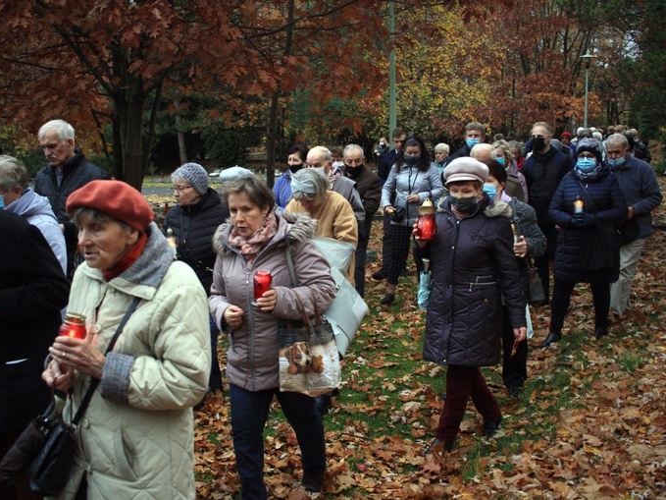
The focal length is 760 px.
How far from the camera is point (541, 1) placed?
102 feet

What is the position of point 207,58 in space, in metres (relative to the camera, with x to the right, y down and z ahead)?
(-1.32, -2.02, 8.02)

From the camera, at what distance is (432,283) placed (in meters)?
6.08

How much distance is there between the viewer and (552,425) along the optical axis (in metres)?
6.42

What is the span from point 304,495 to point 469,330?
1716mm

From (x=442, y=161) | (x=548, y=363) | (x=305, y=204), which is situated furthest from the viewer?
(x=442, y=161)

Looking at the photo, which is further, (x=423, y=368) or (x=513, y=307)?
(x=423, y=368)

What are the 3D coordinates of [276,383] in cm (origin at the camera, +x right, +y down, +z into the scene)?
(-35, 83, 472)

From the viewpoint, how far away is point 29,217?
5.21 m

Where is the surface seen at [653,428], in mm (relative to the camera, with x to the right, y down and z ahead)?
(2505, 1394, 6007)

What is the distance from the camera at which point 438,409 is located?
7269mm

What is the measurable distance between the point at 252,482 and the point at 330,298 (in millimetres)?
1230

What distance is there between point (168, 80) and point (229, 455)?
570 centimetres

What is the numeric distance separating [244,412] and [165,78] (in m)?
6.23

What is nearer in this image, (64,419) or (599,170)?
(64,419)

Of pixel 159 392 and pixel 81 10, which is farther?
pixel 81 10

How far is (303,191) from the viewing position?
6707mm

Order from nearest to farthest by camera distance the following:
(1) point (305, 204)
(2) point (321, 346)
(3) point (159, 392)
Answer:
(3) point (159, 392) < (2) point (321, 346) < (1) point (305, 204)

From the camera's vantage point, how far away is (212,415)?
709cm

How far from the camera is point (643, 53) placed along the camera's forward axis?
1667 cm

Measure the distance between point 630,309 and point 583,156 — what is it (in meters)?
2.59

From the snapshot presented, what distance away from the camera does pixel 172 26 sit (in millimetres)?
7940

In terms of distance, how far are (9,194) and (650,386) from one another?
5752 mm
